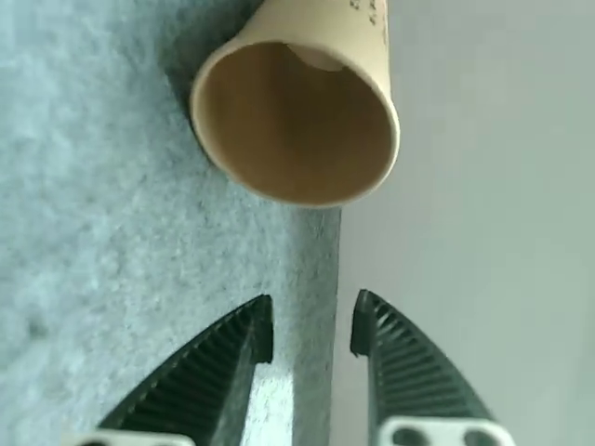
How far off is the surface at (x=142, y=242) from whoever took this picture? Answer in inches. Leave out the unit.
5.7

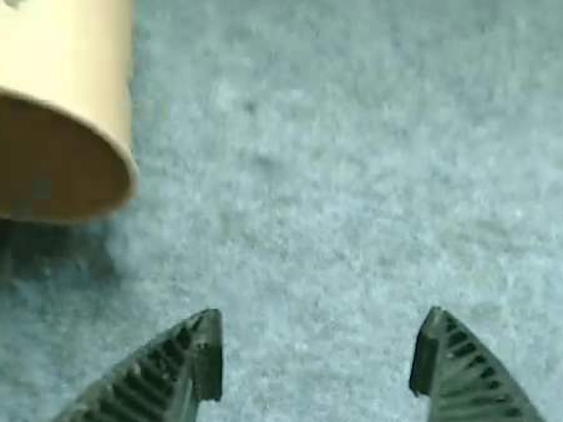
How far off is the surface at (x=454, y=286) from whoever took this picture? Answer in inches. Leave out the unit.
8.0

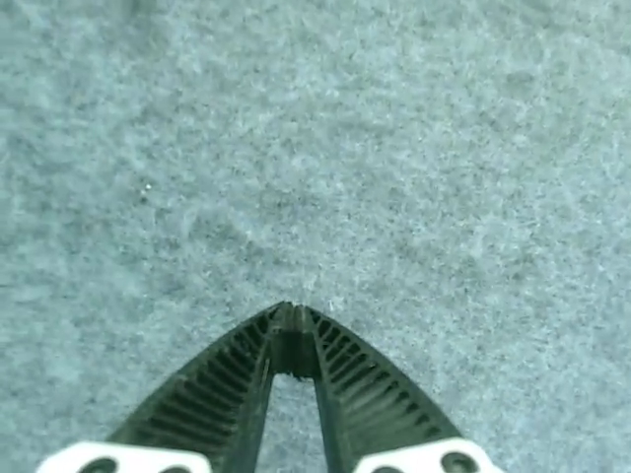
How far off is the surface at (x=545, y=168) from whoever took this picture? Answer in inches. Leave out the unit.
6.2

